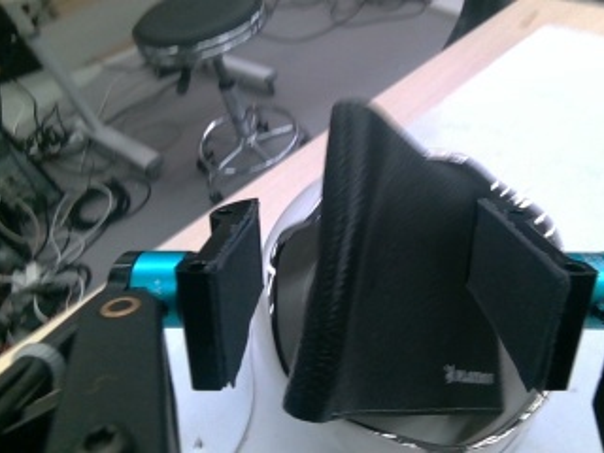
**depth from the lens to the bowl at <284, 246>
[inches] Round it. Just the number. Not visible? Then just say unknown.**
6

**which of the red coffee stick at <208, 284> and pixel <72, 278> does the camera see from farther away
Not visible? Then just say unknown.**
unknown

